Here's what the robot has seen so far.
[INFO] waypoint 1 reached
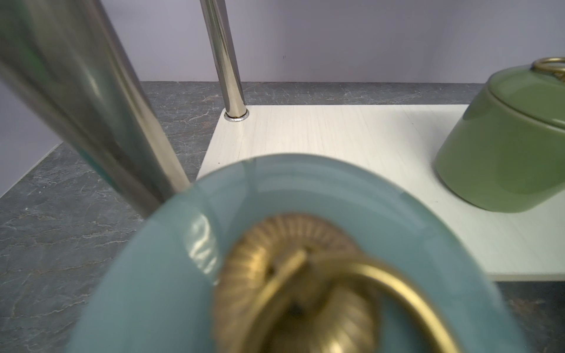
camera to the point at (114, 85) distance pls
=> ~63mm
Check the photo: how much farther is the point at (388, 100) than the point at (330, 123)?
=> ~163mm
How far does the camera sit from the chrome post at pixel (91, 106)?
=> ~62mm
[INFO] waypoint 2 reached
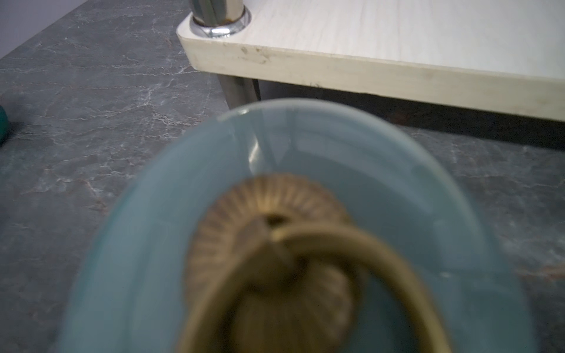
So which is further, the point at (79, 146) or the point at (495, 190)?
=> The point at (79, 146)
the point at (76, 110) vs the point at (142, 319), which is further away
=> The point at (76, 110)
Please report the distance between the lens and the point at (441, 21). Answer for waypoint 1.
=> ~386mm
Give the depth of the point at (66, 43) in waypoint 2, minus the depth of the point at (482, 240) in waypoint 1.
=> 80mm
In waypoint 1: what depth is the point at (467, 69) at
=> ~444mm
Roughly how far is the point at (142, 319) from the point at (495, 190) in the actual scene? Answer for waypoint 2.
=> ~192mm
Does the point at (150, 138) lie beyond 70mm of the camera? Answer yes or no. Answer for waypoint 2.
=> Yes
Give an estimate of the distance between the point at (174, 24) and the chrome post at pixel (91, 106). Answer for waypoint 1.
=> ~458mm
